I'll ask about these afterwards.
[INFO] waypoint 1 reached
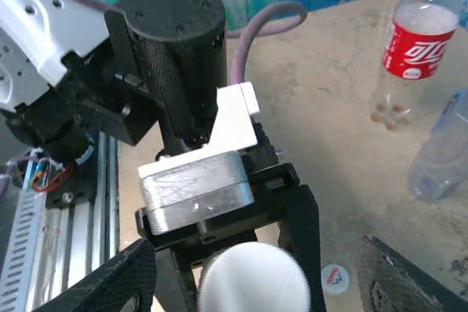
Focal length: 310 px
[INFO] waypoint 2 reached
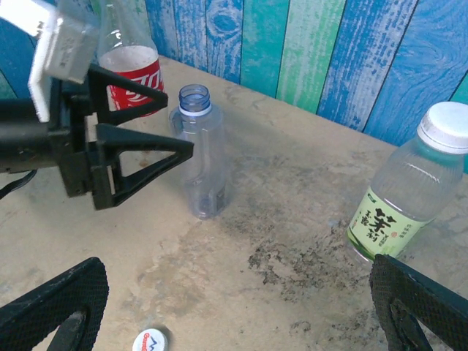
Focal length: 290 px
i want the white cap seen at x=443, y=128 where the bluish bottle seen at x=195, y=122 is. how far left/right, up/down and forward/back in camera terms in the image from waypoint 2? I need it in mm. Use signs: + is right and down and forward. -187, -17, 72
